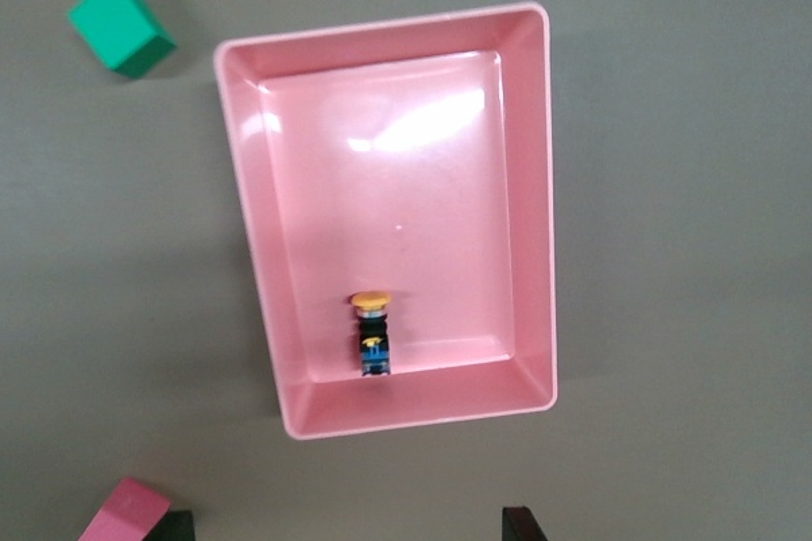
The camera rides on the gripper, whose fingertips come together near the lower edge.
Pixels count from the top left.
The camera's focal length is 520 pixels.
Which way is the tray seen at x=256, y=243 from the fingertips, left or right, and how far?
3.5 in to the left.
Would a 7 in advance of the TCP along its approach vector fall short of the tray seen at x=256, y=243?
Yes.
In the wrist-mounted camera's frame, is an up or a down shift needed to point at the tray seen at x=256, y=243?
Up.
